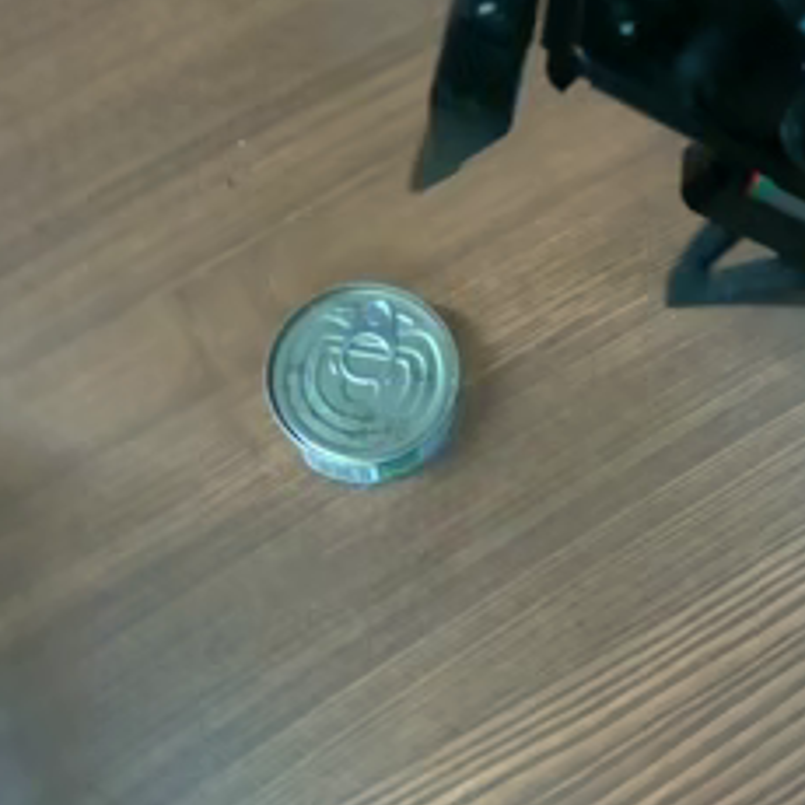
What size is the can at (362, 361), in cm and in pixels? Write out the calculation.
Actual span ≈ 7.9 cm
Edges: (362, 285), (362, 484)
Apparent span = 484 − 285 = 199 px
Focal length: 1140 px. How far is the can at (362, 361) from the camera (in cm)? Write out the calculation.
Distance from the camera = focal length × actual span / apparent span = 1140 × 7.9 / 199 = 45.3 cm
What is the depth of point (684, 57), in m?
0.28
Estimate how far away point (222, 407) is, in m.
0.47
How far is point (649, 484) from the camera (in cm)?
46.7
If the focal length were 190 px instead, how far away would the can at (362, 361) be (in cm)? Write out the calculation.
Distance from the camera = focal length × actual span / apparent span = 190 × 7.9 / 199 = 7.5 cm
